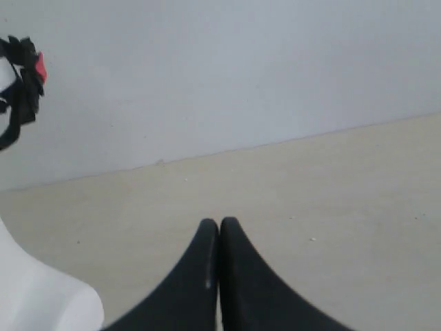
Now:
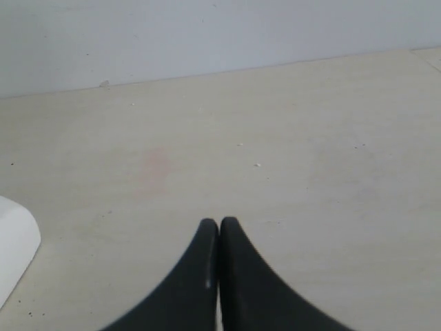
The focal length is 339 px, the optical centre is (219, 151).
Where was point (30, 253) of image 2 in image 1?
out of view
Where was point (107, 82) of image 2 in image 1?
[162, 159]
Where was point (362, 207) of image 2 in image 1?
[429, 285]
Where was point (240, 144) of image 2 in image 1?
[292, 217]
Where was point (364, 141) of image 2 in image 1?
[423, 212]
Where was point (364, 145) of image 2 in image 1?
[423, 215]
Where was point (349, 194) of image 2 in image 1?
[413, 270]
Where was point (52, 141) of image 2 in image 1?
[114, 218]
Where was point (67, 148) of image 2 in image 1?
[128, 225]
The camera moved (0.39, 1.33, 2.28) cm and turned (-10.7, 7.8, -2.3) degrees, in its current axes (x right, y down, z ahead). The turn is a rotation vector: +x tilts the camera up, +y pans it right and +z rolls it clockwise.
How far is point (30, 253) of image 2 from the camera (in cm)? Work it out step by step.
Same point in image 1: out of view, so can't triangulate
Depth ≈ 34.7 cm
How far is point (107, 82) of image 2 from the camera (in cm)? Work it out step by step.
Same point in image 1: (162, 159)
Lens distortion: small
With the camera's turn undone = (162, 159) rotated by (10.7, -7.8, 2.3) degrees = (113, 91)
Disparity in y = 91 − 82 = 9 px, too small to triangulate
Depth ≈ 68.3 cm
